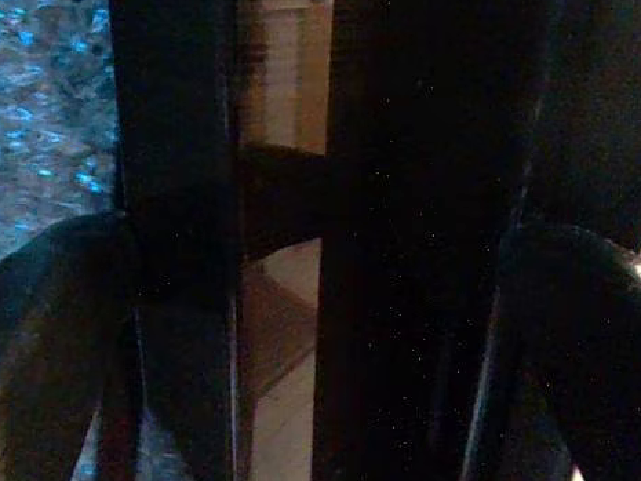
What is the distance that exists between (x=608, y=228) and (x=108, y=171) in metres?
0.08

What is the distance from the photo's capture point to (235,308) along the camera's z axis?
89 millimetres

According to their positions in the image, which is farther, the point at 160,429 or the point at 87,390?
the point at 160,429

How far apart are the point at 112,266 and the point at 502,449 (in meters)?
0.08

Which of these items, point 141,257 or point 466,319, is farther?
point 466,319

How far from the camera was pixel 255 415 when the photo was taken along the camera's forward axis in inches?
3.99

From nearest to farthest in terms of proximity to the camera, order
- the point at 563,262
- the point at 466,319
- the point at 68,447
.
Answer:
the point at 68,447, the point at 563,262, the point at 466,319

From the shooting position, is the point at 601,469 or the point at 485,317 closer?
the point at 601,469

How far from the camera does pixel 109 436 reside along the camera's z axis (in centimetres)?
10.4

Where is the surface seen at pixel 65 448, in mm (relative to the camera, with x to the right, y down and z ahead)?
(-30, 25, 66)

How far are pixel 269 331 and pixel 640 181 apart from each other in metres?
0.06

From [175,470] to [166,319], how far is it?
0.03 m

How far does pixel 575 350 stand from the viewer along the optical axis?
0.08 metres

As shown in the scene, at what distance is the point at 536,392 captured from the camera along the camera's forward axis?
105 mm

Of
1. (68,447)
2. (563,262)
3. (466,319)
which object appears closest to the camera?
(68,447)

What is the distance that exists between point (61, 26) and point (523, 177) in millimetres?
79

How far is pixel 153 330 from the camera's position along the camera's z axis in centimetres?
9.6

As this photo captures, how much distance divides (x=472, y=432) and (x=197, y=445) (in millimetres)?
55

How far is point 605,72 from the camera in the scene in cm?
8.8

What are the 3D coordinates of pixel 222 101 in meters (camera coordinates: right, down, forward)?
(-0.013, -0.019, 0.074)

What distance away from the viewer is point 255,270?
89 millimetres

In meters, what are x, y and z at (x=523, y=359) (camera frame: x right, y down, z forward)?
(0.036, 0.021, 0.105)

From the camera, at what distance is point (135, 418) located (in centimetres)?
10.5
